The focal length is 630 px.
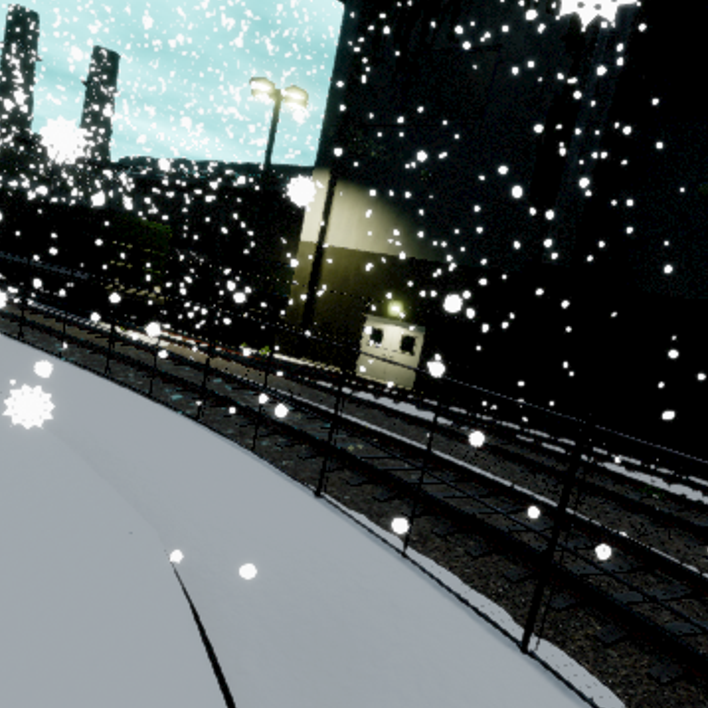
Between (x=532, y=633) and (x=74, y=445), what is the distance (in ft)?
21.8

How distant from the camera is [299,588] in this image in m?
5.87

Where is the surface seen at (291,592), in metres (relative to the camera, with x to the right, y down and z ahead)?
(-0.59, 2.27, 5.79)

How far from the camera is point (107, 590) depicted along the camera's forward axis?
15.2 feet

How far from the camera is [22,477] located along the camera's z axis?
6.61 m

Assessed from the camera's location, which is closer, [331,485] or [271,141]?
[331,485]

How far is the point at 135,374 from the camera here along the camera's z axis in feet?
47.8

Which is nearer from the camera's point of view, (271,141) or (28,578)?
(28,578)

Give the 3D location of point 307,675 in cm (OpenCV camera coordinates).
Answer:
(-37, 258, 481)

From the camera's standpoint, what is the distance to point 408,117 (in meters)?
26.2

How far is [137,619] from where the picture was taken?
14.1ft

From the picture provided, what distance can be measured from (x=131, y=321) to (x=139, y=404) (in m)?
15.5

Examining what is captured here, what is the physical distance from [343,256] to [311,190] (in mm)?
24987

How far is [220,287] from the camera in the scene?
1204 inches

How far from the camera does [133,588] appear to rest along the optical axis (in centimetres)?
473

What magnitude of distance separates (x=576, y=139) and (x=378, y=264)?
30.0ft

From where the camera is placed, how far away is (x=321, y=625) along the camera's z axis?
17.7 feet

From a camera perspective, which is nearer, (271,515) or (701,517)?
(271,515)

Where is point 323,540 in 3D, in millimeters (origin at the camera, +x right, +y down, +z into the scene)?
(-346, 2145, 7000)

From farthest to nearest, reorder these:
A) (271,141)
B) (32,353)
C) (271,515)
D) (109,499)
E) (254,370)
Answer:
(271,141)
(254,370)
(32,353)
(271,515)
(109,499)

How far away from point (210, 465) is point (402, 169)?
19565 millimetres

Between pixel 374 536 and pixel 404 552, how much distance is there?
637 millimetres

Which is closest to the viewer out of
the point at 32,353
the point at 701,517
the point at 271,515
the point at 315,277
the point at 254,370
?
the point at 271,515
